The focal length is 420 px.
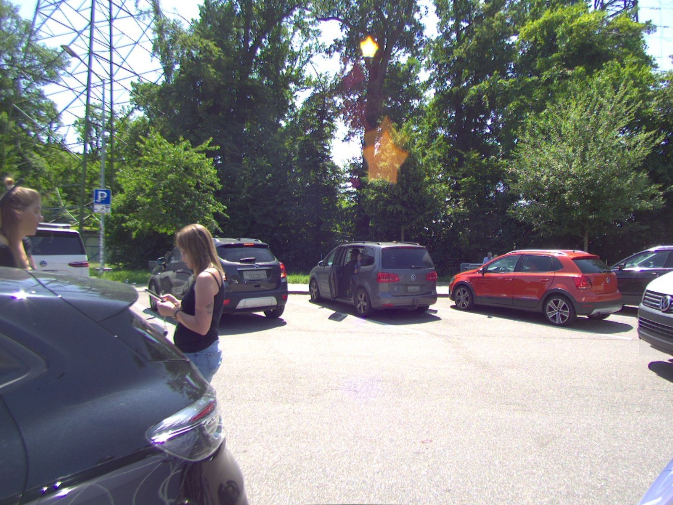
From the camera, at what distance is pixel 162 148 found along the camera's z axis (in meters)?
18.0

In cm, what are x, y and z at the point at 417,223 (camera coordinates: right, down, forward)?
(370, -126, 1885)

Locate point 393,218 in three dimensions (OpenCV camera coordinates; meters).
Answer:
(2.50, -1.45, 18.28)

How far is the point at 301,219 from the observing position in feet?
89.9

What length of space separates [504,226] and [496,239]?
0.82 m

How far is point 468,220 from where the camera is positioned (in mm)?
24430

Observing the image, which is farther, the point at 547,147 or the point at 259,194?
the point at 259,194

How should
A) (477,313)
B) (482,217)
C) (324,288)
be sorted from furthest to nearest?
(482,217)
(324,288)
(477,313)

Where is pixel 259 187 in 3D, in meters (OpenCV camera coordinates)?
(-4.98, -4.04, 27.37)

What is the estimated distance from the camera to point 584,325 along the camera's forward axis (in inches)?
313

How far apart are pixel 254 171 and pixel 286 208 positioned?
9.89 ft

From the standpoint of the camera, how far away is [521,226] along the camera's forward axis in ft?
81.6

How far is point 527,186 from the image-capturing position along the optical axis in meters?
17.8

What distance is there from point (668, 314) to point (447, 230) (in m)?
20.0

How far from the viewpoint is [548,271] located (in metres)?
8.40

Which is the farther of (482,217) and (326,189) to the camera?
(326,189)

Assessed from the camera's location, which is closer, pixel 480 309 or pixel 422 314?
pixel 422 314

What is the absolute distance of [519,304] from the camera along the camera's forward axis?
8891mm

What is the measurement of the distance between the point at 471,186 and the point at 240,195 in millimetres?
14390

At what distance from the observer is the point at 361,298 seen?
9.27 meters

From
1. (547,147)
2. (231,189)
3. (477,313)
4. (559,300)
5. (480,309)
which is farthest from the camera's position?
(231,189)

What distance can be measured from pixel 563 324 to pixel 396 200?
10.5 m

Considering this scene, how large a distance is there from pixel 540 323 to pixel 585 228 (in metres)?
11.9
